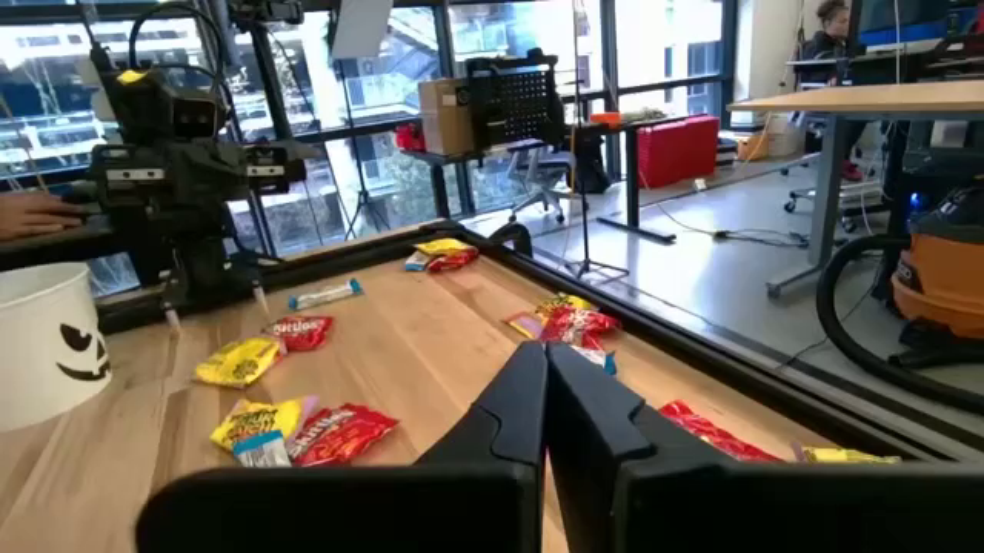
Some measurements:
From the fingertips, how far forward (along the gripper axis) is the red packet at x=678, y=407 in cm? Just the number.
21.0
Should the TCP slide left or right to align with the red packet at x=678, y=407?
right
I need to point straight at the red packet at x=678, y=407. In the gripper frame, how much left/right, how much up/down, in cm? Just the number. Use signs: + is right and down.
[11.8, 16.1]
